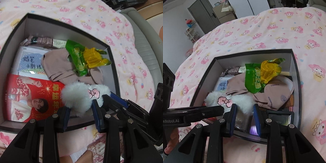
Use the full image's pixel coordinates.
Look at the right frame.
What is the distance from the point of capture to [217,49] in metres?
0.52

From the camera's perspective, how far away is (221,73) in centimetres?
33.8

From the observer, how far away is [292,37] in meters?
0.35

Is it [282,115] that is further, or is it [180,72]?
[180,72]

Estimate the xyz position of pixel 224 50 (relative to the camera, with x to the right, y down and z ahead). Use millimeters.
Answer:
(-127, -197, 455)

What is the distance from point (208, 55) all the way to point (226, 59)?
30.1 cm

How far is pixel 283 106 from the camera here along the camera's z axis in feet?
0.55

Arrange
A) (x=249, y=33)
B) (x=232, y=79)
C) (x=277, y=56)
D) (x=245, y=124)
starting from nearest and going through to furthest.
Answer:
(x=245, y=124), (x=277, y=56), (x=232, y=79), (x=249, y=33)

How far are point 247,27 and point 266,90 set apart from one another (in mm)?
659

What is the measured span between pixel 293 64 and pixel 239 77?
0.578 feet

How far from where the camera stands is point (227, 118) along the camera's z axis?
0.08m

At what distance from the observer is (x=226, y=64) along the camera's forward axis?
316 millimetres

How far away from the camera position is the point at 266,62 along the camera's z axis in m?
0.20

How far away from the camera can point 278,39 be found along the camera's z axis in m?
0.38

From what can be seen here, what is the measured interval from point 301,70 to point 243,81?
216 millimetres

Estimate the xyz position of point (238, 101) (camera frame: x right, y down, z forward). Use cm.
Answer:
(-1.0, 3.1, 11.9)

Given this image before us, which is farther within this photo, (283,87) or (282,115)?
(283,87)
